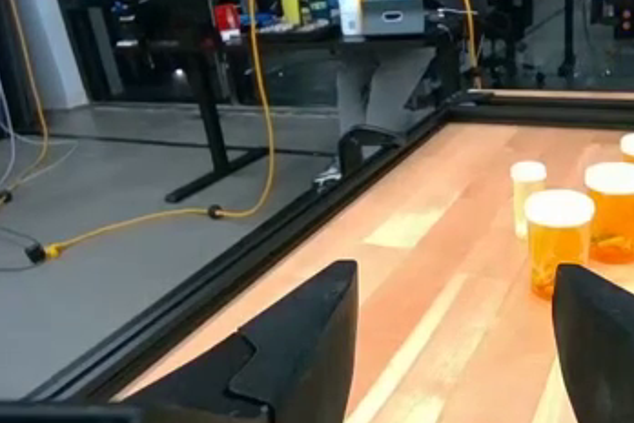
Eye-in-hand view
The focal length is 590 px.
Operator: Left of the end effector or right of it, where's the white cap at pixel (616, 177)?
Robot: Right
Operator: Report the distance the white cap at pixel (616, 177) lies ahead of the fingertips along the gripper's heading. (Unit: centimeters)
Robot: 31.0 centimeters
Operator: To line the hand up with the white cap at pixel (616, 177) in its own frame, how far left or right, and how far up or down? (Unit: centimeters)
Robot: Right: 14.2 centimeters; down: 8.2 centimeters
